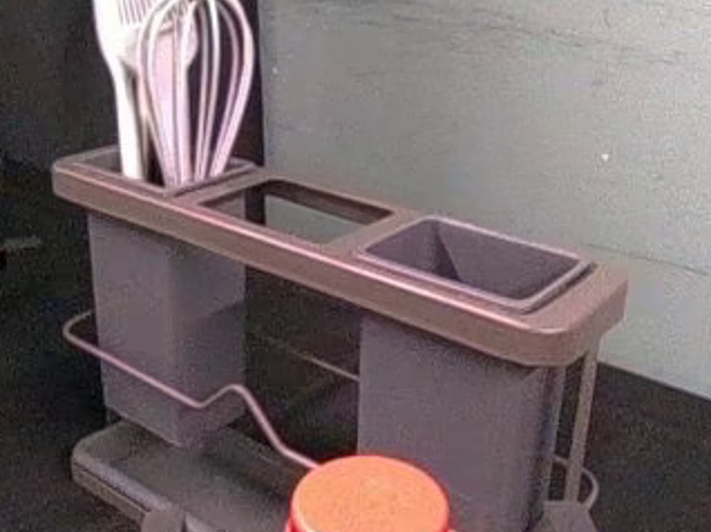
(1) Could you estimate how far the spatula located at x=110, y=7 is from the camera? No need to be exact. Use a full sentence.
Solution: The spatula located at x=110, y=7 appears at a camera distance of 36 centimetres.
(2) Give me the range from the camera to the utensil holder located at x=318, y=258. No need to be exact. Use a full sentence.
Solution: Along the camera's viewing axis, the utensil holder located at x=318, y=258 is 29 centimetres out.
(3) Tell me the distance between the spatula located at x=110, y=7 and the spot at pixel x=296, y=59. No need to be exact. Use a full sentence.
Solution: Going straight from the spatula located at x=110, y=7 to the spot at pixel x=296, y=59 covers 66 centimetres.
(4) Which is closer to the camera if you compare the spot at pixel x=593, y=186 and the spot at pixel x=551, y=401? Use a full sentence.
Solution: Between the spot at pixel x=551, y=401 and the spot at pixel x=593, y=186, the nearer to the camera turns out to be the spot at pixel x=551, y=401.
(5) Along the viewing direction, how far away is the spot at pixel x=86, y=356? No need to be exact. Use a full sentence.
Solution: The camera sees the spot at pixel x=86, y=356 at a depth of 54 centimetres.
(6) How much distance lies between the utensil holder located at x=318, y=258 and the spot at pixel x=499, y=419, point to point? No need to be exact. Use a full sentence.
Solution: The real-world distance between the utensil holder located at x=318, y=258 and the spot at pixel x=499, y=419 is approximately 8 centimetres.
(7) What's the straight distance from the spot at pixel x=593, y=186 over to the spot at pixel x=551, y=401? No need to be exact. Use a full sentence.
Solution: The distance of the spot at pixel x=593, y=186 from the spot at pixel x=551, y=401 is about 58 centimetres.
